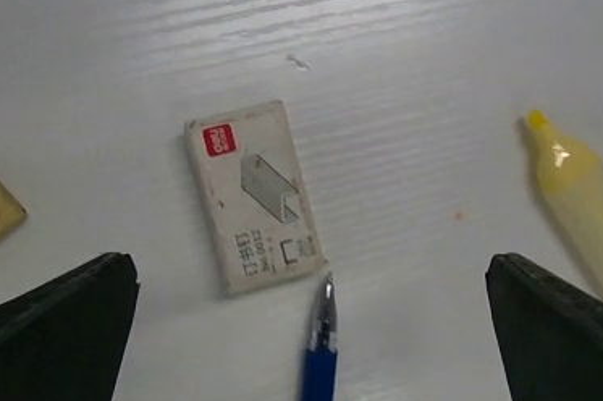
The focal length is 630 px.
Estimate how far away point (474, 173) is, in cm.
21.9
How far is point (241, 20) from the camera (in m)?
0.200
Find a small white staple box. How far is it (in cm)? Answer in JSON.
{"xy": [241, 151], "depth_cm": 18.7}
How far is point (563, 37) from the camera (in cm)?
22.4
